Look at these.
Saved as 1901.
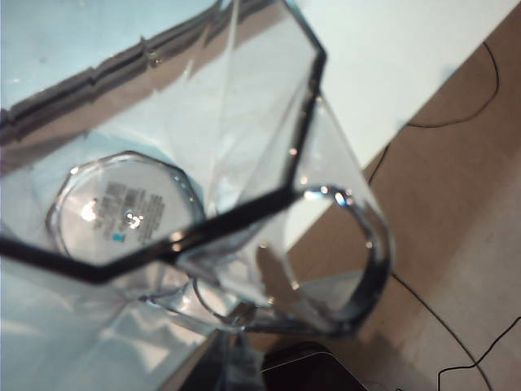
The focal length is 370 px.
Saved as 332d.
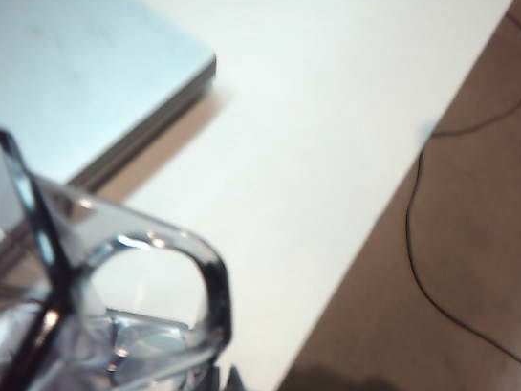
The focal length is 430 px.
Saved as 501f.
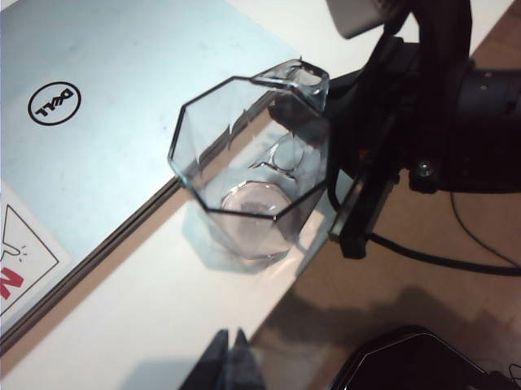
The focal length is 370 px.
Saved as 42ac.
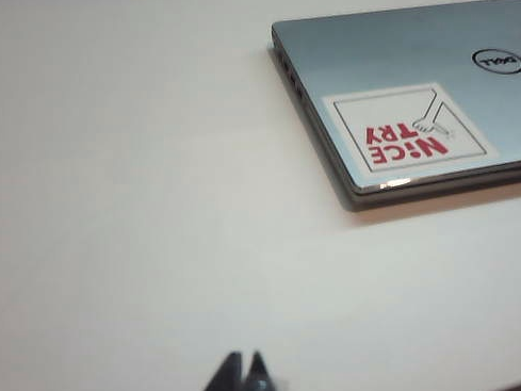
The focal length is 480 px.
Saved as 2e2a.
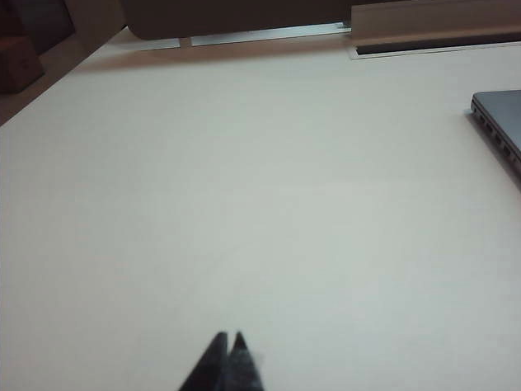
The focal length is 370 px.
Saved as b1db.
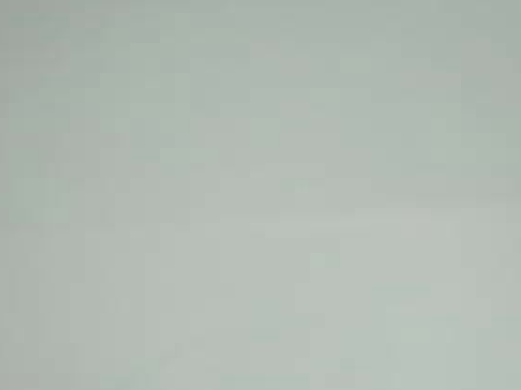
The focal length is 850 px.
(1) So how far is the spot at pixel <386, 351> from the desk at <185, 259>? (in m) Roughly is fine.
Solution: 0.09 m
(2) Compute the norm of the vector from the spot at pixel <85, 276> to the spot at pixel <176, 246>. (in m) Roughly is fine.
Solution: 0.04 m
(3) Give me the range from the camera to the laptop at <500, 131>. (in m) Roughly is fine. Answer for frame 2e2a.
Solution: 0.35 m
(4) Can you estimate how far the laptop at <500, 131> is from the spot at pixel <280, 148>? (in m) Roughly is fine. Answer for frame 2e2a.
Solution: 0.21 m
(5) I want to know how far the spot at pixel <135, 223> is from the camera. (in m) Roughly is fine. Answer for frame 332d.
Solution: 0.18 m
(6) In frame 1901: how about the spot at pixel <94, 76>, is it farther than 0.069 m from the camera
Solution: Yes
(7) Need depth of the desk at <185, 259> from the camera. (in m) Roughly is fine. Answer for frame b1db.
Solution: 0.33 m
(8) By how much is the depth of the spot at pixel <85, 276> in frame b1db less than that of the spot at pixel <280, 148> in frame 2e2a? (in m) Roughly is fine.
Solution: 0.07 m
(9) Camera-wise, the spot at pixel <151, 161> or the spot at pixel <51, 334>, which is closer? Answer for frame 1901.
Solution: The spot at pixel <51, 334>
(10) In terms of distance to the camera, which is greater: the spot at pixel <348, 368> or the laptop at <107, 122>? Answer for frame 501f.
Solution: The spot at pixel <348, 368>
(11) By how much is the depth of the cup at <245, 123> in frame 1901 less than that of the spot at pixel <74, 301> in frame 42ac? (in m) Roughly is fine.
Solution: 0.07 m
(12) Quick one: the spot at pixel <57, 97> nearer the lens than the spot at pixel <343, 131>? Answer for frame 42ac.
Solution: No
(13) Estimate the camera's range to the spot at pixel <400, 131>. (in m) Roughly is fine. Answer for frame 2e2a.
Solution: 0.41 m
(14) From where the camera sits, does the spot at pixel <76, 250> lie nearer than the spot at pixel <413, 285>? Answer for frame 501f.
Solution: Yes
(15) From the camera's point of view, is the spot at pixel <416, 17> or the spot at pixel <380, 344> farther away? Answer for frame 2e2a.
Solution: The spot at pixel <416, 17>
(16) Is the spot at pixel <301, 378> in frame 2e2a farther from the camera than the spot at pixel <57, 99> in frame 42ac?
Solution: No
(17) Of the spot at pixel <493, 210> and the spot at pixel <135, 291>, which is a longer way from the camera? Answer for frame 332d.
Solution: The spot at pixel <493, 210>
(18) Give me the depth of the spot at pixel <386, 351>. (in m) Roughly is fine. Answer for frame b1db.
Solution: 0.28 m
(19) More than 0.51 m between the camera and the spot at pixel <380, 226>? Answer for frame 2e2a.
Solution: No
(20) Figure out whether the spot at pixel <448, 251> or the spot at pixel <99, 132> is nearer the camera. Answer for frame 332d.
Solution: The spot at pixel <99, 132>
